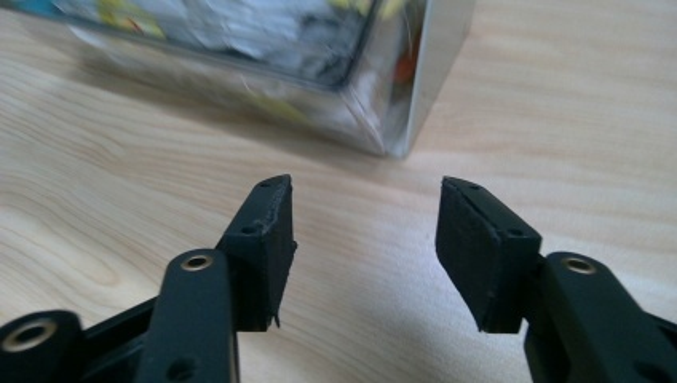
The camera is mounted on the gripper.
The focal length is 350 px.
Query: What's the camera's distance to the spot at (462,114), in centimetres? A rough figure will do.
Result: 19 cm
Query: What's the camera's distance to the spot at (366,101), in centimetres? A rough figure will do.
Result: 15 cm
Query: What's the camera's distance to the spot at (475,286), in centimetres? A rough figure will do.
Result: 8 cm
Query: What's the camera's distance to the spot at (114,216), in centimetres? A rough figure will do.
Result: 18 cm
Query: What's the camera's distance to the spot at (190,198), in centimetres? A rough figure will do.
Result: 18 cm
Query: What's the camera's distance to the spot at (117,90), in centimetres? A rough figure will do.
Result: 25 cm
